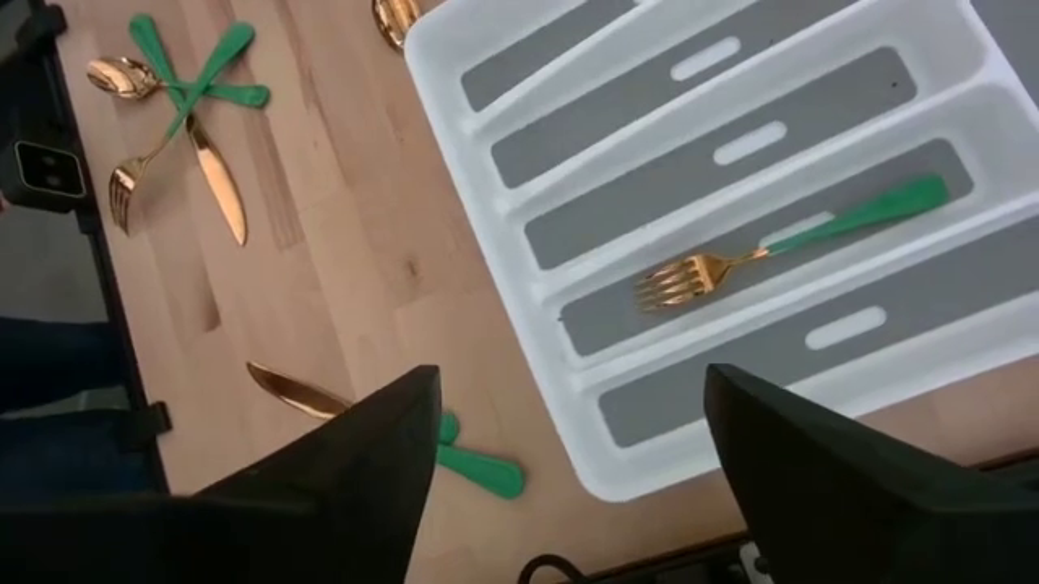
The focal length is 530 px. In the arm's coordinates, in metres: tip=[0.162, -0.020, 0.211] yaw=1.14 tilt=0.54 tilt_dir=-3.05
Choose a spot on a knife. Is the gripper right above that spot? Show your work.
Knife: pixel (302, 390)
Where the gripper would land: (640, 361)
Offset right in the image ≈ -0.241 m
Offset up in the image ≈ -0.024 m
Image right, in the arm's axes = (cos(yaw), sin(yaw)) = (cos(1.14), sin(1.14)) = (0.418, 0.909)
Image up, in the arm's axes = (-sin(yaw), cos(yaw)) = (-0.909, 0.418)
Move = offset right · image right + offset up · image up = -0.241 · (0.418, 0.909) + (-0.024) · (-0.909, 0.418) = (-0.079, -0.229) m
New position = tip + move = (0.162, -0.020) + (-0.079, -0.229) = (0.083, -0.249) m
Length of the move = √((-0.079)² + (-0.229)²) = 0.242 m
Lined up (within 0.02 m)? 0.242 ≥ 0.02, so no
